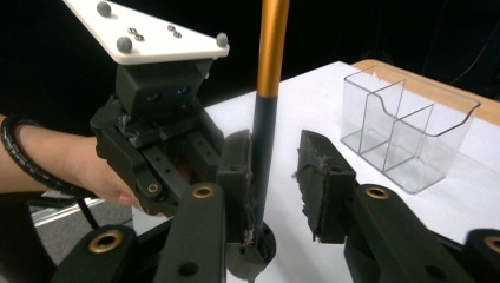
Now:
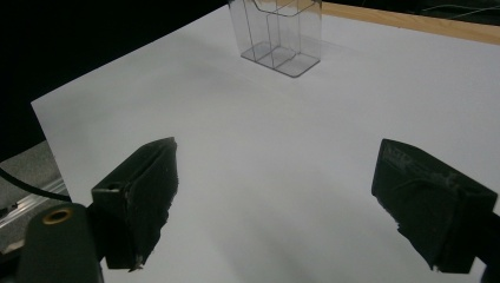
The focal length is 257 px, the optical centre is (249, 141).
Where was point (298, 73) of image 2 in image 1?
[416, 189]
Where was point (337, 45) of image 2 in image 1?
[468, 156]
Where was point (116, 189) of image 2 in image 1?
on the gripper
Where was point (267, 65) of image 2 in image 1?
[373, 164]
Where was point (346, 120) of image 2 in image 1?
out of view
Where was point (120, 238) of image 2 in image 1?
on the gripper
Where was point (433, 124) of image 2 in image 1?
out of view
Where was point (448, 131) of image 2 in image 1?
out of view
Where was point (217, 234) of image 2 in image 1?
out of view
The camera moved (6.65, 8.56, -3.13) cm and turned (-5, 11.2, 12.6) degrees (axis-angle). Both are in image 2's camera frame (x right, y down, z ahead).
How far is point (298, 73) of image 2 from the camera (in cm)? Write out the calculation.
Match in image 1: (416, 189)
Lens distortion: small
With the camera's turn undone = (416, 189) rotated by (5, -11.2, -12.6) degrees = (355, 134)
Parallax in y = 134 − 73 = 61 px
Pixels from centre = 134 − 141 = -7 px
Depth = (focal length × move down − pixels from centre × move ahead) ÷ parallax = (257 × 8.56 − (-7) × (-3.13)) ÷ 61 = (2199.92 − 21.91) ÷ 61 = 2178.01 ÷ 61 = 35.7 cm
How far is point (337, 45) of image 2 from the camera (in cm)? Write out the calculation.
Match in image 1: (468, 156)
Lens distortion: small
With the camera's turn undone = (468, 156) rotated by (5, -11.2, -12.6) degrees = (390, 96)
Parallax in x = 390 − 337 = 53 px
Pixels from centre = 390 − 249 = 141 px
Depth = (focal length × move right − pixels from centre × move ahead) ÷ parallax = (257 × 6.65 − 141 × (-3.13)) ÷ 53 = (1709.05 − (-441.33)) ÷ 53 = 2150.38 ÷ 53 = 40.6 cm
